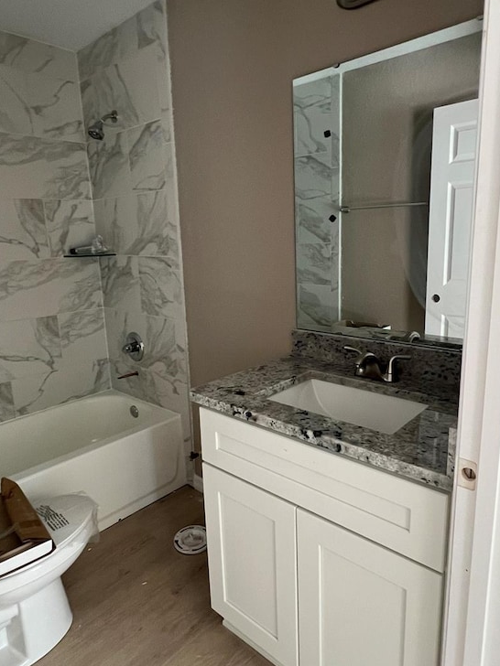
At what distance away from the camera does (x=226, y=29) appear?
181cm

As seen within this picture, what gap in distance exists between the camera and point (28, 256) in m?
2.51

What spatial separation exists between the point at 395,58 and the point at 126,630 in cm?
209

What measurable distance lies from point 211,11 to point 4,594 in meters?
2.20

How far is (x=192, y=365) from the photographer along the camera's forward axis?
2.34 m

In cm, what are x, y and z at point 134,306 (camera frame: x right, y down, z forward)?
(-65, -15, 260)

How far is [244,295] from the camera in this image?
2000 millimetres

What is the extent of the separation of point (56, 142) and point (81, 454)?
168 cm

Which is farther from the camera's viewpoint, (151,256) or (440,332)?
(151,256)

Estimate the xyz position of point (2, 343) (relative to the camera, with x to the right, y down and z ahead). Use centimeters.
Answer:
(-132, 6, 247)

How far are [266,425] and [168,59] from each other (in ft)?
5.78

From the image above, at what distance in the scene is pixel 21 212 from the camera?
2.46 m

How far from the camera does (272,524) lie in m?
1.28

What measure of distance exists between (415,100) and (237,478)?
126cm

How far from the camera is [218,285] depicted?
2.10m

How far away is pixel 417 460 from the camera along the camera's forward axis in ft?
3.10

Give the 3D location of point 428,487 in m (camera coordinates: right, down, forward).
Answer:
(0.36, 0.31, 0.93)

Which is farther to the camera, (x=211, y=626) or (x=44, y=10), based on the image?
(x=44, y=10)

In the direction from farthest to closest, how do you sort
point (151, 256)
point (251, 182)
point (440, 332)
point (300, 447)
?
point (151, 256) → point (251, 182) → point (440, 332) → point (300, 447)

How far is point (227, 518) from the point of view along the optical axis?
1414 mm

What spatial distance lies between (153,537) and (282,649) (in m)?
0.95

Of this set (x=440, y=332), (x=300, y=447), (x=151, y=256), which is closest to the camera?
(x=300, y=447)

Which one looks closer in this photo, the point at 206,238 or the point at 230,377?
the point at 230,377
